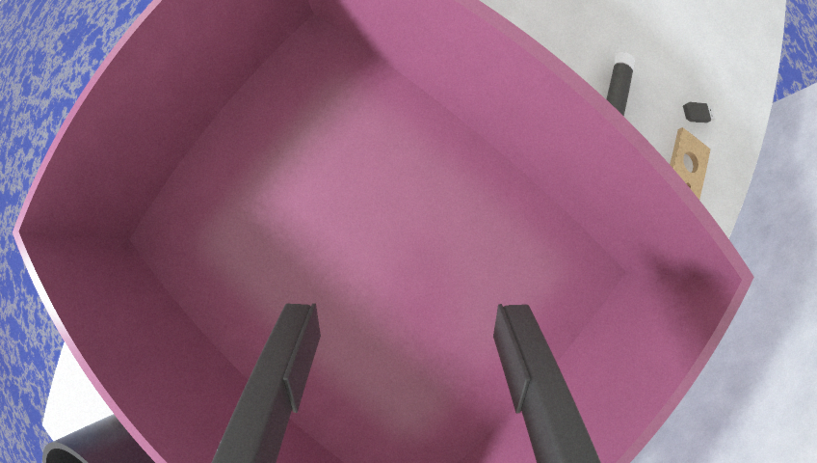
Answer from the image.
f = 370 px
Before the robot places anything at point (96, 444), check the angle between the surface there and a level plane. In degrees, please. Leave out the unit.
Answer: 90
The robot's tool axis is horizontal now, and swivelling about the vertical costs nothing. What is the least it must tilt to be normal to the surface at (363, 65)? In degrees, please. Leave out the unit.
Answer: 90
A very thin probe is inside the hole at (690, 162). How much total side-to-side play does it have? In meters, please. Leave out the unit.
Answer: 0.020
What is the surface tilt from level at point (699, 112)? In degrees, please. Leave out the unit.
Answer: 0
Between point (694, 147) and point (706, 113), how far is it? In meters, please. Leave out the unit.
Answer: 0.047
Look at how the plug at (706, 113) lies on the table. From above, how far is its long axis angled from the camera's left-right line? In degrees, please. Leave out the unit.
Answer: 6
